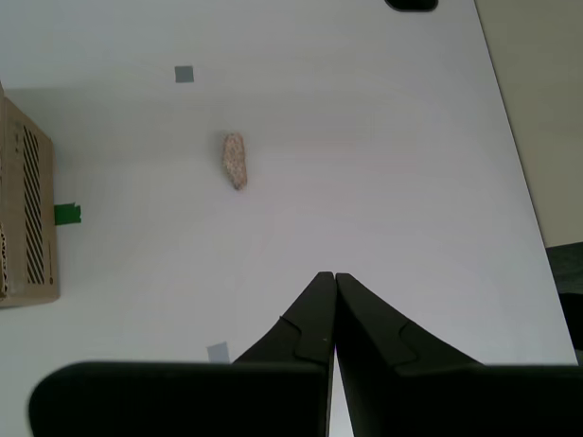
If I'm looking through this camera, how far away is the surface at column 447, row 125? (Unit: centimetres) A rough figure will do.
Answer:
around 57 centimetres
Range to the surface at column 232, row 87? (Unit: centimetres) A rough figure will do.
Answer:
around 52 centimetres
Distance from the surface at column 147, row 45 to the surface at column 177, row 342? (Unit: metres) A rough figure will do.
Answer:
around 0.40 metres
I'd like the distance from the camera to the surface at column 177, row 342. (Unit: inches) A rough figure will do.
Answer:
around 17 inches
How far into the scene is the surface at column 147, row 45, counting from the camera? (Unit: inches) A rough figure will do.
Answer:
around 20 inches
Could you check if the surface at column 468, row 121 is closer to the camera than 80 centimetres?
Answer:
yes
